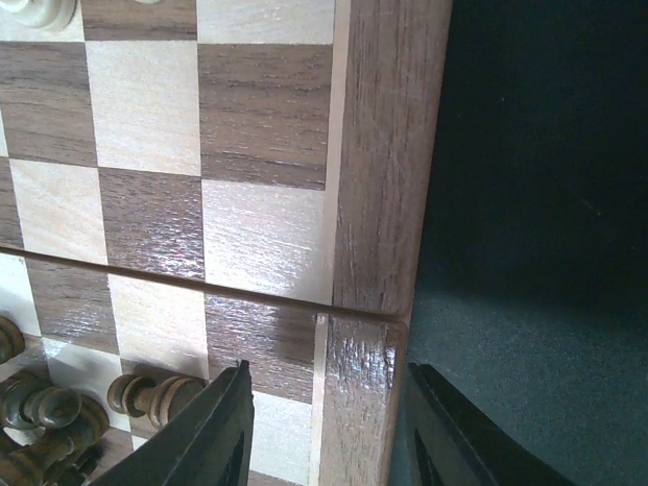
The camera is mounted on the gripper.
- distance camera to the surface at <120, 54>: 3.7 inches
- nearest pick (the surface at <172, 120>, the surface at <541, 387>): the surface at <172, 120>
- the surface at <517, 178> distance from viewpoint: 4.0 inches
- viewer distance to the surface at <620, 219>: 3.9 inches
- sensor-to-surface at <333, 346> distance: 4.0 inches
- depth at the surface at <191, 242>: 4.1 inches
